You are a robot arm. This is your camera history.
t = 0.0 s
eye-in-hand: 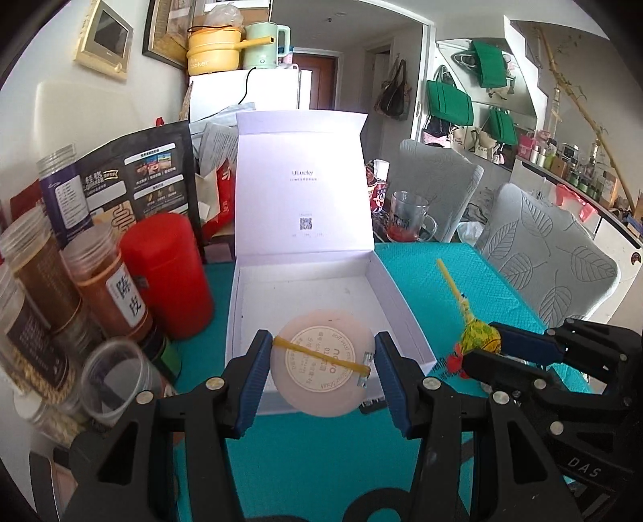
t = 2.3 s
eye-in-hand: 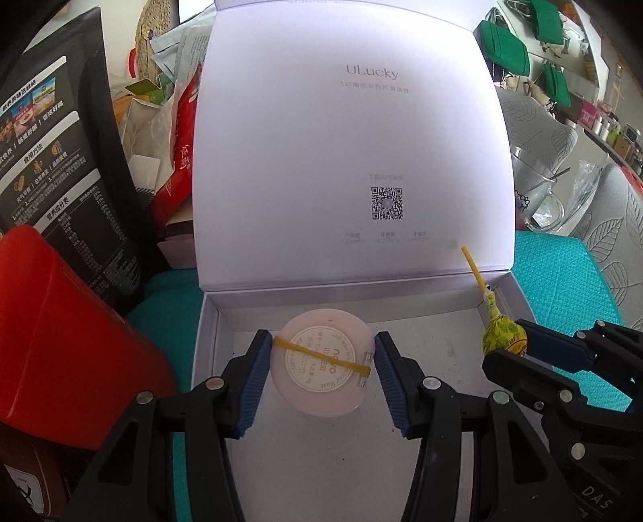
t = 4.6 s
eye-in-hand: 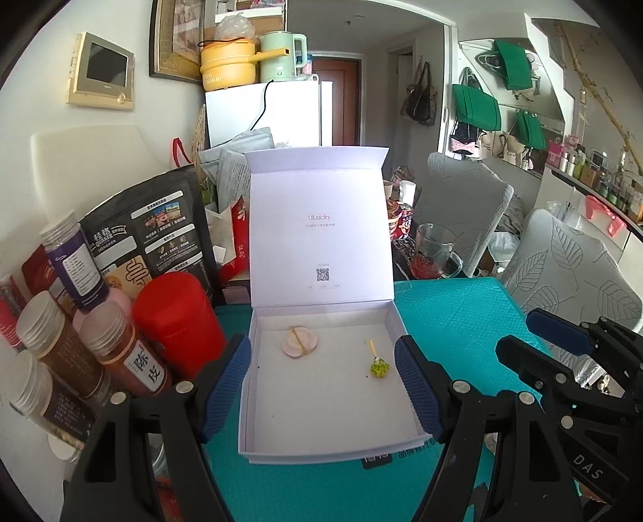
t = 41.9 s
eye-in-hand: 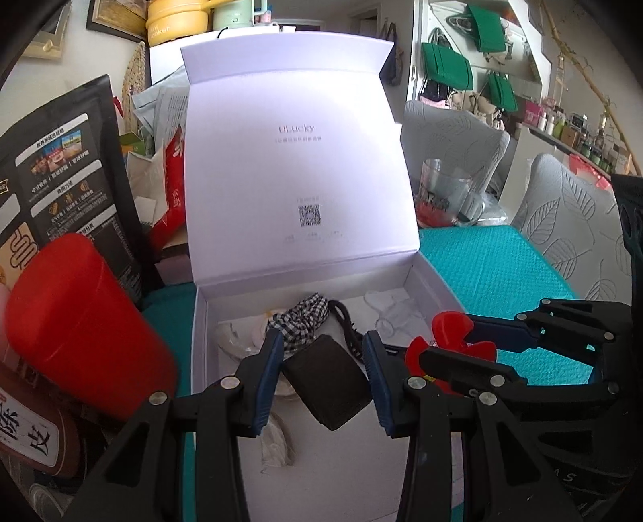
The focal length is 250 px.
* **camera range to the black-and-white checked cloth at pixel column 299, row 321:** 18.2 centimetres
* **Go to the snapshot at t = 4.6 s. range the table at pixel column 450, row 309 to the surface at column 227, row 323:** 41.0 centimetres
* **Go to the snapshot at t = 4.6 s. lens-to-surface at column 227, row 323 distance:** 40.7 centimetres
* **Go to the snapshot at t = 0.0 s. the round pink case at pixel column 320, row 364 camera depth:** 10.9 centimetres
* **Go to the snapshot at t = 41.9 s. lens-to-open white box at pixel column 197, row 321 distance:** 17.6 centimetres
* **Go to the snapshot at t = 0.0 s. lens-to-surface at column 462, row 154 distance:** 184.9 centimetres
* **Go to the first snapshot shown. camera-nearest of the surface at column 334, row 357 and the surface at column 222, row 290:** the surface at column 334, row 357
